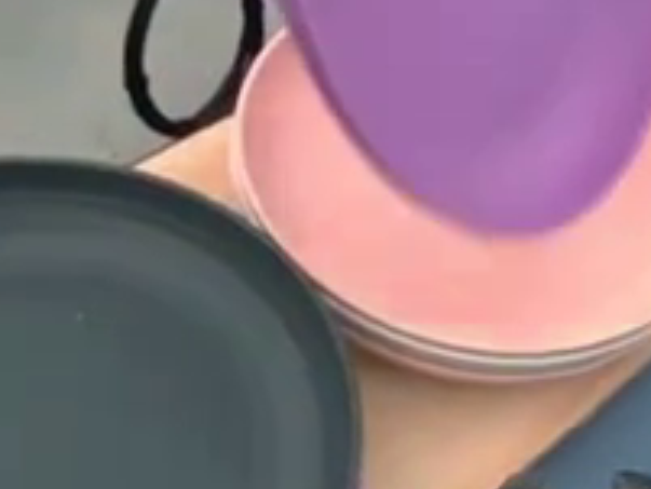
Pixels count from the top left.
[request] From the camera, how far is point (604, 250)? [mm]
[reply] 439
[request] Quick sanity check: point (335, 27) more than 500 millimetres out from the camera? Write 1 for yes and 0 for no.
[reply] 0
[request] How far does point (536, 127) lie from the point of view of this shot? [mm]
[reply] 343
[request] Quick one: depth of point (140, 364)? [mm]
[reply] 347
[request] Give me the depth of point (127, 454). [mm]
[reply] 328
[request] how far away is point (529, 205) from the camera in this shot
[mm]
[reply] 326
